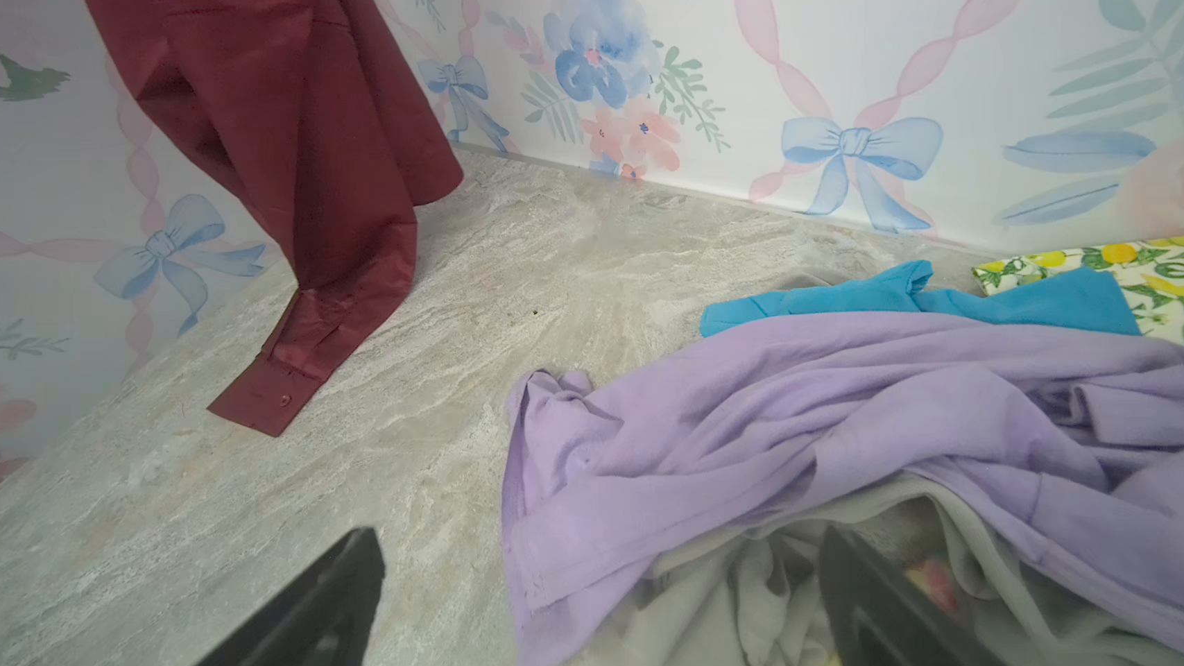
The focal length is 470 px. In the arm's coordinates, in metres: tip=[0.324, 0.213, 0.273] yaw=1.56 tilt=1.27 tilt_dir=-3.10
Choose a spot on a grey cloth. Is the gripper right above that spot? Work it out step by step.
Grey cloth: pixel (721, 615)
Spot straight below the gripper: below the image
Offset right in the image ≈ 0.037 m
Offset up in the image ≈ 0.033 m
Image right, in the arm's axes = (cos(yaw), sin(yaw)) = (cos(1.56), sin(1.56)) = (0.011, 1.000)
Image up, in the arm's axes = (-sin(yaw), cos(yaw)) = (-1.000, 0.011)
Move = offset right × image right + offset up × image up = 0.037 × (0.011, 1.000) + 0.033 × (-1.000, 0.011) = (-0.033, 0.037) m
New position = tip + move = (0.324, 0.213) + (-0.033, 0.037) = (0.291, 0.250) m
Length of the move = √((-0.033)² + 0.037²) = 0.050 m
Lined up (within 0.02 m)? 0.050 ≥ 0.02, so no
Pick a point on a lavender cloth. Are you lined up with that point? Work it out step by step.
Lavender cloth: pixel (1118, 448)
Spot straight below the gripper: below the image
Offset right in the image ≈ 0.253 m
Offset up in the image ≈ 0.086 m
Image right, in the arm's axes = (cos(yaw), sin(yaw)) = (cos(1.56), sin(1.56)) = (0.011, 1.000)
Image up, in the arm's axes = (-sin(yaw), cos(yaw)) = (-1.000, 0.011)
Move = offset right × image right + offset up × image up = 0.253 × (0.011, 1.000) + 0.086 × (-1.000, 0.011) = (-0.083, 0.254) m
New position = tip + move = (0.324, 0.213) + (-0.083, 0.254) = (0.241, 0.467) m
Length of the move = √((-0.083)² + 0.254²) = 0.267 m
Lined up (within 0.02 m)? 0.267 ≥ 0.02, so no
